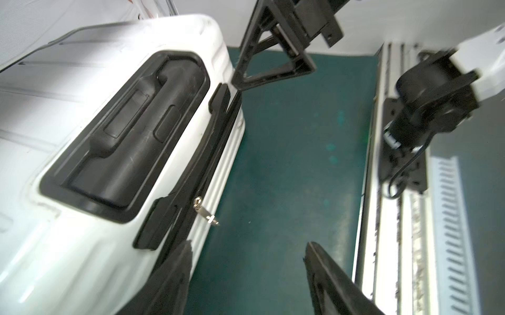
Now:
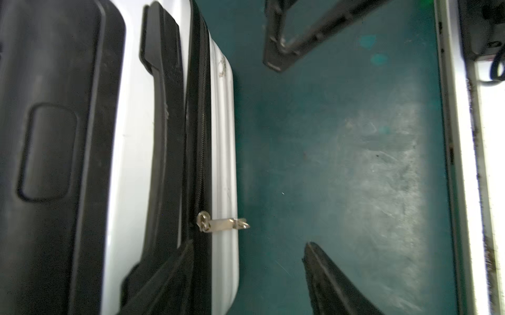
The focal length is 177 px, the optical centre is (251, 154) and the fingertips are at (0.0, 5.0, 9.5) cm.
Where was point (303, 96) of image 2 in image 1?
[284, 162]
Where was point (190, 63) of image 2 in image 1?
[227, 115]
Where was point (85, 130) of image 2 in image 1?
[179, 121]
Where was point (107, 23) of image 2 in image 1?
[202, 83]
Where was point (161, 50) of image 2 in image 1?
[221, 103]
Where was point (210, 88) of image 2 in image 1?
[230, 131]
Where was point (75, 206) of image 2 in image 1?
[162, 148]
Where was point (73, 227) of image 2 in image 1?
[157, 156]
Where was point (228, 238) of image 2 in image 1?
[204, 223]
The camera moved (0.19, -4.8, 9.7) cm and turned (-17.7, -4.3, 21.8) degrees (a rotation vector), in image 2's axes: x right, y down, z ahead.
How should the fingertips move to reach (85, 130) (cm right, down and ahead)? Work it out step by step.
In image 1: (179, 121)
Lens distortion: small
Without the rotation = (179, 121) rotated by (17.7, 4.3, -21.8) degrees = (170, 92)
Shift in x = 170 - 85 = 85 px
Pixels from centre = 170 - 251 = -81 px
Depth = (focal length * move right - pixels from centre * move ahead) / shift = (177 * 0.19 - (-81) * 9.7) / 85 = (33.63 - (-785.7)) / 85 = 819.33 / 85 = 9.6 cm
Right of the camera = (x - centre x) * depth / focal length = (85 - 251) * 9.6 / 177 = -9.0 cm
Down from the camera = (y - centre y) * depth / focal length = (130 - 154) * 9.6 / 177 = -1.3 cm
From the fingertips = (right, down, depth) - fingertips = (-9.0, -1.3, 9.6) - (0.0, 5.0, 9.5) = (-9.0, -6.3, 0.1) cm
Would the fingertips close on that exact spot? no
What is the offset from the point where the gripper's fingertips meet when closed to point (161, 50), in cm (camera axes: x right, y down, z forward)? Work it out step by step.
In image 1: (221, 103)
Lens distortion: small
Without the rotation = (221, 103) rotated by (17.7, 4.3, -21.8) degrees = (201, 54)
Shift in x = 201 - 161 = 40 px
Pixels from centre = 201 - 251 = -50 px
Depth = (focal length * move right - pixels from centre * move ahead) / shift = (177 * 0.19 - (-50) * 9.7) / 40 = (33.63 - (-485)) / 40 = 518.63 / 40 = 13.0 cm
Right of the camera: about -6.6 cm
Down from the camera: about -7.2 cm
From the fingertips = (right, down, depth) - fingertips = (-6.6, -7.2, 13.0) - (0.0, 5.0, 9.5) = (-6.6, -12.2, 3.5) cm
Would the fingertips close on that exact spot? no
